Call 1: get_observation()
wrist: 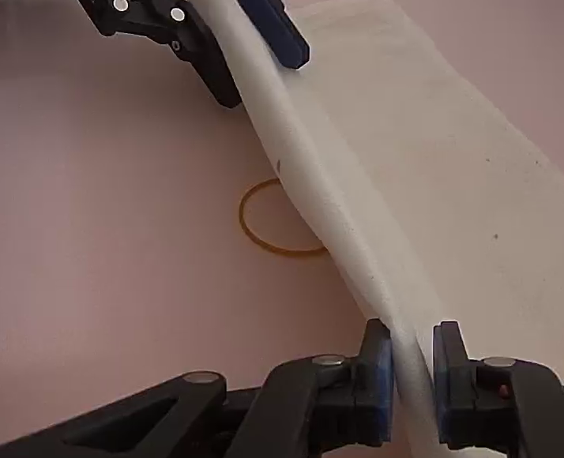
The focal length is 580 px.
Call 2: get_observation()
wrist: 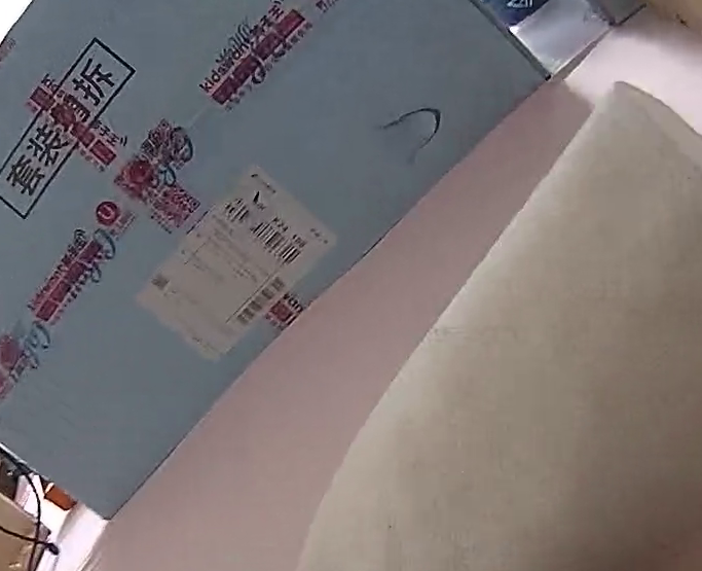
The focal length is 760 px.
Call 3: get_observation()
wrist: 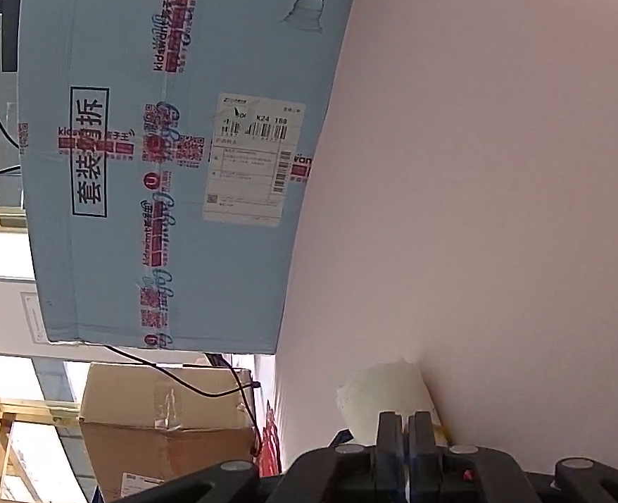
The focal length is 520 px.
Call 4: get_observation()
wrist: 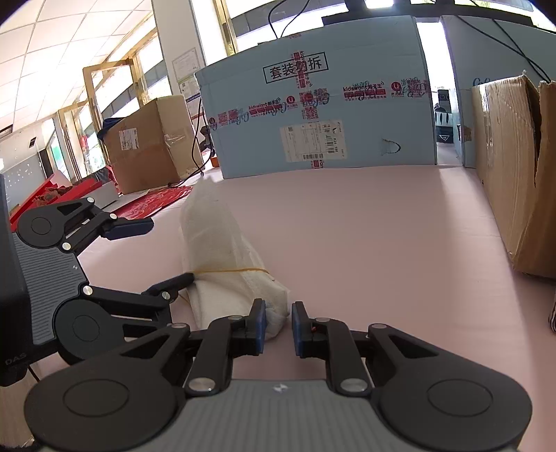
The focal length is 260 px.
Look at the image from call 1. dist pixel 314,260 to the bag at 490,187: 92 millimeters
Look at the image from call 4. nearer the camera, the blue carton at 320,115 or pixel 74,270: pixel 74,270
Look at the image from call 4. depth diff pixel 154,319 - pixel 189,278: -28 millimeters
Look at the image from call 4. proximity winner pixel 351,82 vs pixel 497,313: pixel 497,313
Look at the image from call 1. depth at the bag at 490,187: 257 millimeters
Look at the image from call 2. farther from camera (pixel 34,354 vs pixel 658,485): pixel 34,354
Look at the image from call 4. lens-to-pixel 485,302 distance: 132 millimeters
